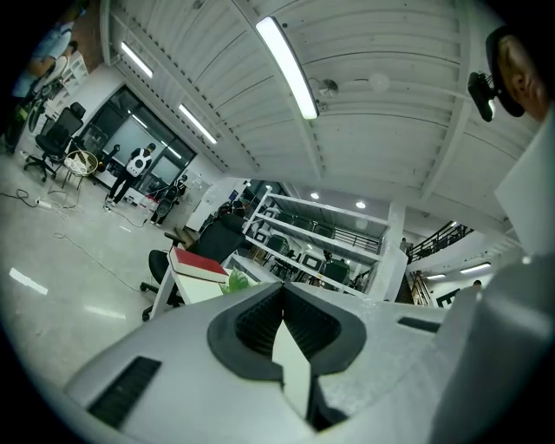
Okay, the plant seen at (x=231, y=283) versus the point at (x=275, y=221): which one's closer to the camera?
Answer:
The plant seen at (x=231, y=283).
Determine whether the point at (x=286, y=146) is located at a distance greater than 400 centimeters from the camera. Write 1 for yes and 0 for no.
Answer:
0
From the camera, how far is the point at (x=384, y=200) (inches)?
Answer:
74.0 inches, roughly.
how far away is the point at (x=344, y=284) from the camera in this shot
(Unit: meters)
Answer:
I'd estimate 1.293 meters.
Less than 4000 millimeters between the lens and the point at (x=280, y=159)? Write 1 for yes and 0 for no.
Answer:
1
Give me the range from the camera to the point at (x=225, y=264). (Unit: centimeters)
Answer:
Roughly 191.4 centimeters from the viewpoint.
